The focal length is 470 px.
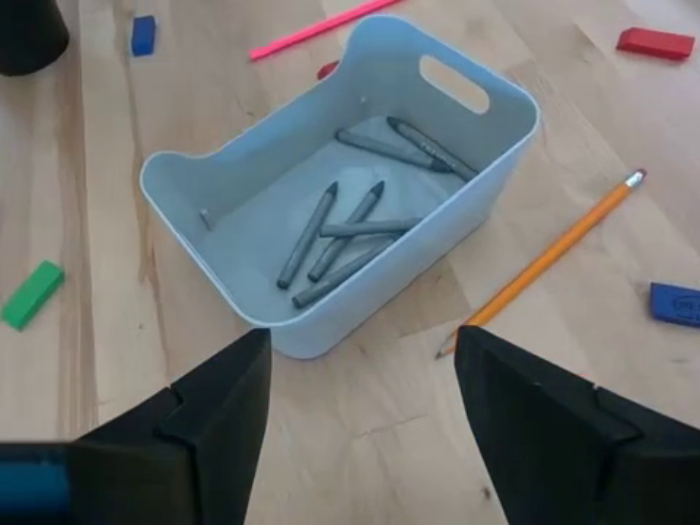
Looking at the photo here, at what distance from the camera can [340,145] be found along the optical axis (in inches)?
13.98

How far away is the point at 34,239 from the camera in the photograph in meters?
0.34

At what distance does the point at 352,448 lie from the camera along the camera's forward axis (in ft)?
0.84

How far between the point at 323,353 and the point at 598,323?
0.16m

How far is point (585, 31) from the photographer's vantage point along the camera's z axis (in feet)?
1.31

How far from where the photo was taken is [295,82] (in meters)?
0.40

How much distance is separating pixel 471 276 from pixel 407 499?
0.14 meters

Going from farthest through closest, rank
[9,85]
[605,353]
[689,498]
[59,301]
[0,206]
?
1. [9,85]
2. [0,206]
3. [59,301]
4. [605,353]
5. [689,498]

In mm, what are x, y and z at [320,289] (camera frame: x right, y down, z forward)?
(-20, 17, 297)

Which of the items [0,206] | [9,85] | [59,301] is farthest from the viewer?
[9,85]

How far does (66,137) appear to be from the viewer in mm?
386

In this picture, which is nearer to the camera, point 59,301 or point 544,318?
point 544,318

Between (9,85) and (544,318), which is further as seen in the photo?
(9,85)

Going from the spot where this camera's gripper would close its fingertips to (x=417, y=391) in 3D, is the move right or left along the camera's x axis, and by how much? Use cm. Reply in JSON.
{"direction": "right", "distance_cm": 3.5}

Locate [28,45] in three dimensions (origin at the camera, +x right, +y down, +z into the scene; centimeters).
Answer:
(-29.8, -20.1, 41.2)

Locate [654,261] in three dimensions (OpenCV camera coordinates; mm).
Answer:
(184, 0, 298)

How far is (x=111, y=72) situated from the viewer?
0.42 metres

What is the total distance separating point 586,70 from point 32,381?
45.7 cm

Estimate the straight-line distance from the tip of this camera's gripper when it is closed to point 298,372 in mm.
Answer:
178

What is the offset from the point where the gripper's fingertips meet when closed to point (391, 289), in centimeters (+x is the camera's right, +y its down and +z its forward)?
(2.1, -0.3, 16.9)

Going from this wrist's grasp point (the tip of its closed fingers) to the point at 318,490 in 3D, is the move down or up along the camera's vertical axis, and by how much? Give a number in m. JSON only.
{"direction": "down", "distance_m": 0.102}

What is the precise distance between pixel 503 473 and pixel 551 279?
0.23 metres

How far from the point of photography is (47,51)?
0.43m

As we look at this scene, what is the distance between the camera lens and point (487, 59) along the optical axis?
1.288ft

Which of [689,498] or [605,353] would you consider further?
[605,353]

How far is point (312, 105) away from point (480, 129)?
4.36 inches

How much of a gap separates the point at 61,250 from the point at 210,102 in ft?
0.56
